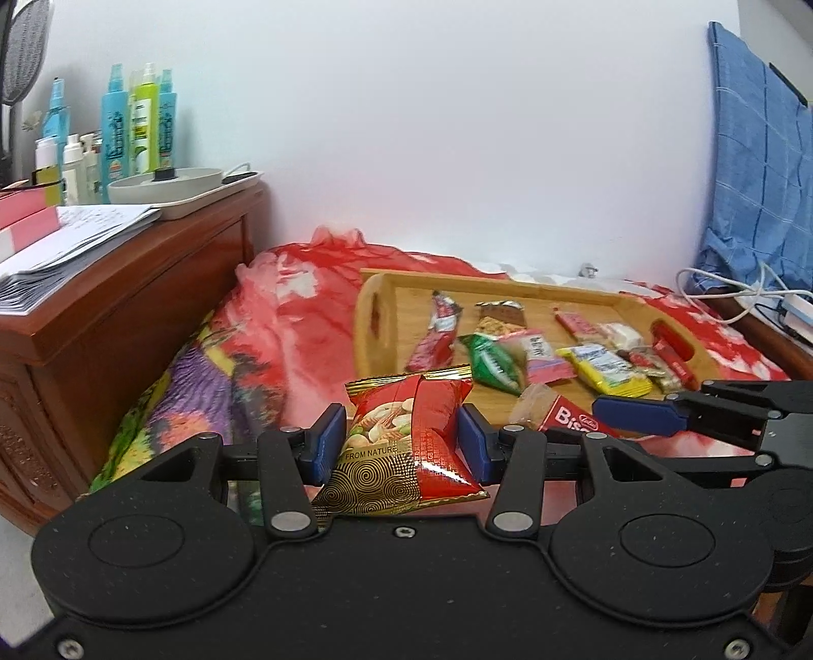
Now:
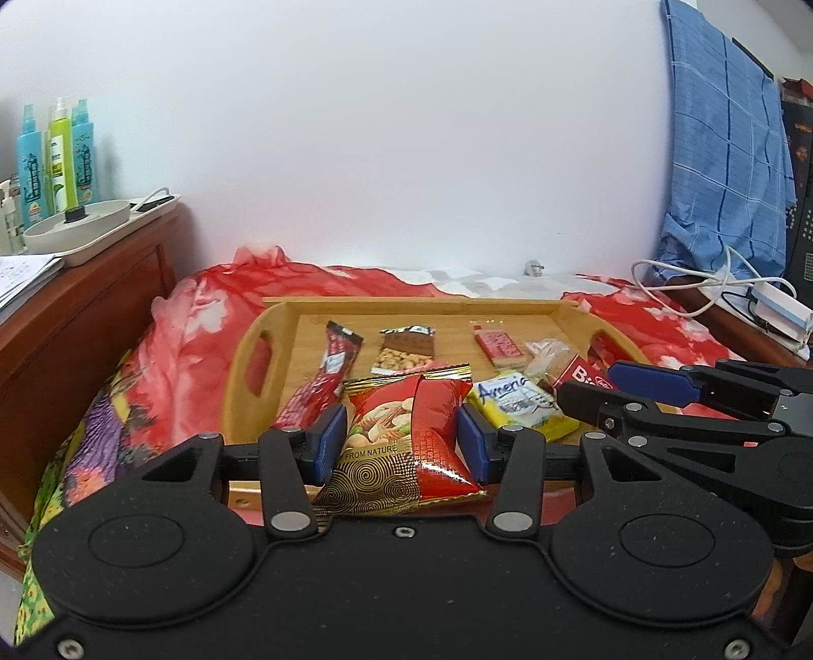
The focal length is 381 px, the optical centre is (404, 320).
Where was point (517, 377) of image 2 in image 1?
[599, 347]
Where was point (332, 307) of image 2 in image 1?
[424, 282]
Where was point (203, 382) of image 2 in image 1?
[309, 337]
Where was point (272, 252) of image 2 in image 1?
[351, 234]
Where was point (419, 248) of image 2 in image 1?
[487, 243]
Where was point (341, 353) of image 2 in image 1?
[450, 316]
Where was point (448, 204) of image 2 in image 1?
[516, 204]
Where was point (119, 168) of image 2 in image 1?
[198, 141]
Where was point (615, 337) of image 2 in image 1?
[673, 326]
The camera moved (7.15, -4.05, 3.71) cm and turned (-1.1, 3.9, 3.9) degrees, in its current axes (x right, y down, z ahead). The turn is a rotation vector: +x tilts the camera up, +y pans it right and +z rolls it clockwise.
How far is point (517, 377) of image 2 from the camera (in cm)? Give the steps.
In image 1: (599, 347)
Lens distortion: too large to triangulate
Depth ≈ 31.0 cm
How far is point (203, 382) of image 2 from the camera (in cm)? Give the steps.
In image 1: (309, 337)
Lens distortion: too large to triangulate
Depth ≈ 31.0 cm
